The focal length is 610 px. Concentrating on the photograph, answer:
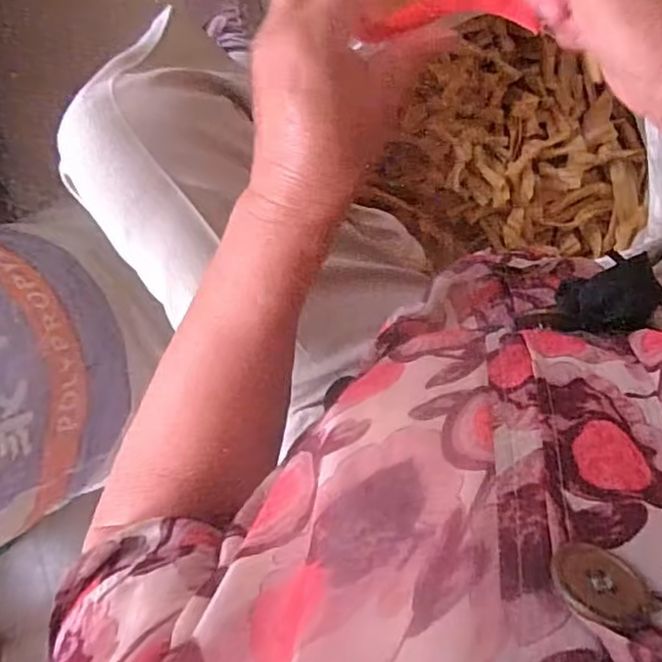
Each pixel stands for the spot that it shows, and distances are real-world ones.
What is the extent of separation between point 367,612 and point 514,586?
4.6cm

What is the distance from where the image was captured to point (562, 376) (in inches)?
9.93

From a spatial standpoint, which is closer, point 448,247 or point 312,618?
point 312,618

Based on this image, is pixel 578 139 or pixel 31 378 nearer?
pixel 578 139

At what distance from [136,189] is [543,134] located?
0.379 metres

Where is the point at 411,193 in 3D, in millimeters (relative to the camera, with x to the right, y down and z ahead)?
(87, -144, 605)

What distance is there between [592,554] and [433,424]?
0.074m

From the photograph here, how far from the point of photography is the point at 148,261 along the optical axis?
1.407ft

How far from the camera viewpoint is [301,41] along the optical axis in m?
0.250

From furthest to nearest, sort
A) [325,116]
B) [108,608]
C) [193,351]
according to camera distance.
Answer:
[193,351] > [108,608] > [325,116]

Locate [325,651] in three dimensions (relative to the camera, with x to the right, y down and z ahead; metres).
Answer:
(0.002, 0.090, 0.195)

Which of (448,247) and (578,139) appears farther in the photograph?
(448,247)

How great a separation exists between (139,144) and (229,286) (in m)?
0.141

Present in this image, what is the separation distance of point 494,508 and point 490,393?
6.0 centimetres

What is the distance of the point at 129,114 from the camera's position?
40.0 cm

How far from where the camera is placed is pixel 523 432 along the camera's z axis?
0.759 feet

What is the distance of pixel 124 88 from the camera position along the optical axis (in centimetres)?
41.3

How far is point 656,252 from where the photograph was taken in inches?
17.75

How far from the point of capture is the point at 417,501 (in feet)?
0.722

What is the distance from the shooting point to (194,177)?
1.344 feet

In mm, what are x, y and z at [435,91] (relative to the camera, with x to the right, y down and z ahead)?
(103, -234, 553)

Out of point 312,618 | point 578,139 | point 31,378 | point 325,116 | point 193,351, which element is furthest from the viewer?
point 31,378

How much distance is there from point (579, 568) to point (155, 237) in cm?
32.5
